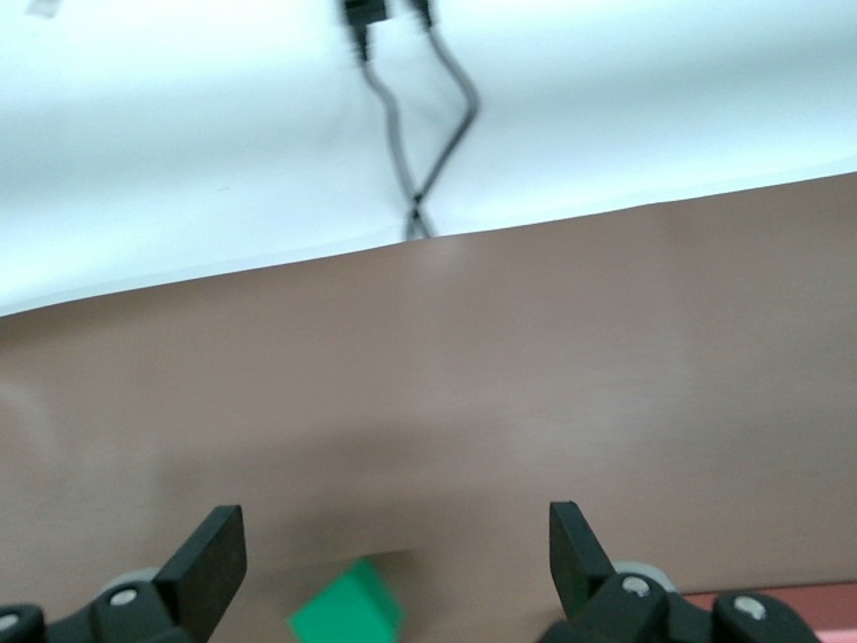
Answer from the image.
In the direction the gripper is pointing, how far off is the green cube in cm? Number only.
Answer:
14.2
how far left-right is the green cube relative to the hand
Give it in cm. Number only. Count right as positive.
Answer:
-3.5
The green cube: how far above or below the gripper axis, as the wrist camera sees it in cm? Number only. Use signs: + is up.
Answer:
-13.6
